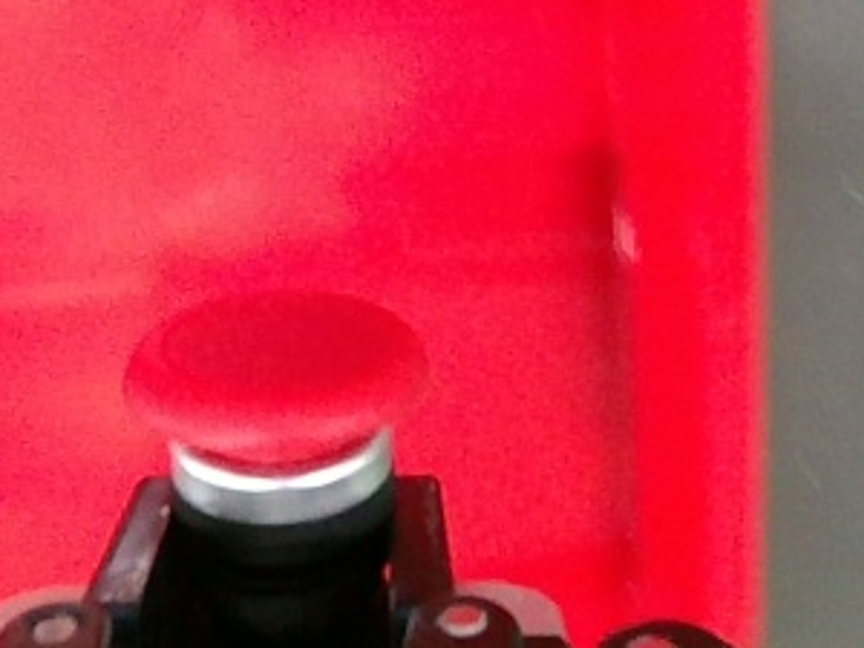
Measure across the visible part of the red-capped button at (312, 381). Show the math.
True size ≈ 3.8 cm
Edges: (125, 381), (421, 381)
Size in the image = 421 - 125 = 296 px
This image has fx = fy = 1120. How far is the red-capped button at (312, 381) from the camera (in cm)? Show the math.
Distance from the camera = focal length × true size / size in the image = 1120 × 3.8 / 296 = 14.4 cm
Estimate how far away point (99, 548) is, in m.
0.310
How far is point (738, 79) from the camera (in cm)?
23.7
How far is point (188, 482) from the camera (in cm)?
14.0
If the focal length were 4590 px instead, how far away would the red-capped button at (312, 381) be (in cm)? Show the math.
Distance from the camera = focal length × true size / size in the image = 4590 × 3.8 / 296 = 58.9 cm
